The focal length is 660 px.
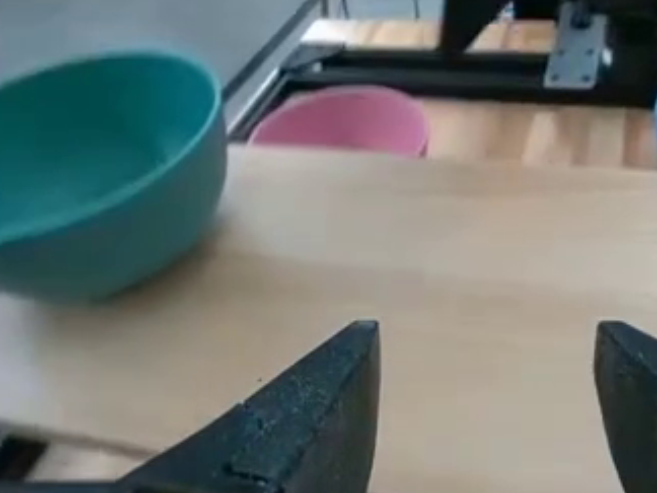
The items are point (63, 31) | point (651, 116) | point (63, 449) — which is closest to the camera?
point (63, 449)

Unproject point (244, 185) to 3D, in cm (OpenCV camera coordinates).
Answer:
(-4.5, -3.4, 37.8)

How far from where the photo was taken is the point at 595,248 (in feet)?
0.94

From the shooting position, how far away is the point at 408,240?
1.039 feet

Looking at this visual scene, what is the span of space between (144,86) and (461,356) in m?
0.23

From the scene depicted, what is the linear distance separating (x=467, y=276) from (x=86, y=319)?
176 mm

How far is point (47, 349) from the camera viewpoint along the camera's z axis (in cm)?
31.3

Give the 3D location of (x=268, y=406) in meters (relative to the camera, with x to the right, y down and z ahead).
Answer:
(-0.006, 0.018, 0.076)

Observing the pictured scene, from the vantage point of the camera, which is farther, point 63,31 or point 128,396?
point 63,31

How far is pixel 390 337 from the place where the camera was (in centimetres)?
27.5

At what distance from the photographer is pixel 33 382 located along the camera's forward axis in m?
0.30

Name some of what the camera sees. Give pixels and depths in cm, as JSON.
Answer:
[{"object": "shelf", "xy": [445, 299], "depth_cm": 28.4}]

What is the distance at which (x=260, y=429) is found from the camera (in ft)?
0.23

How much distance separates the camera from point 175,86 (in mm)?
355

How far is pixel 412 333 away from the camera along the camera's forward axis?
27.4 cm

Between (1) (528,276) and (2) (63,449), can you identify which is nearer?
(1) (528,276)

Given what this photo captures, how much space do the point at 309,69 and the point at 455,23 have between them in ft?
1.26

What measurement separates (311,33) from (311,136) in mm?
293
